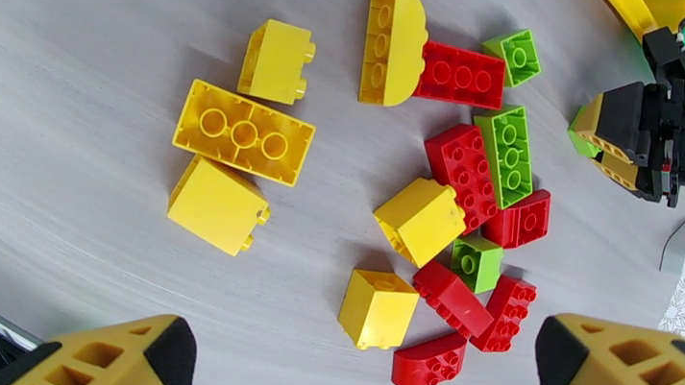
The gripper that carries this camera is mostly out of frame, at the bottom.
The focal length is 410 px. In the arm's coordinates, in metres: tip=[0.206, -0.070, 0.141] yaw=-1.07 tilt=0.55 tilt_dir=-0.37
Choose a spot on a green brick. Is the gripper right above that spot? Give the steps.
Green brick: pixel (503, 129)
Where the gripper would land: (260, 229)
Offset right in the picture ≈ 0.156 m
Offset up in the picture ≈ 0.043 m
Picture right, in the arm's axes = (cos(yaw), sin(yaw)) = (cos(-1.07), sin(-1.07)) = (0.480, -0.877)
Picture up, in the arm's axes = (-sin(yaw), cos(yaw)) = (0.877, 0.480)
Move = offset right * picture right + offset up * picture up = 0.156 * (0.480, -0.877) + 0.043 * (0.877, 0.480) = (0.113, -0.116) m
Target = tip + move = (0.206, -0.070) + (0.113, -0.116) = (0.319, -0.186) m
Distance to move = sqrt(0.113^2 + (-0.116)^2) = 0.162 m
Lined up (within 0.02 m)? 0.162 >= 0.02, so no
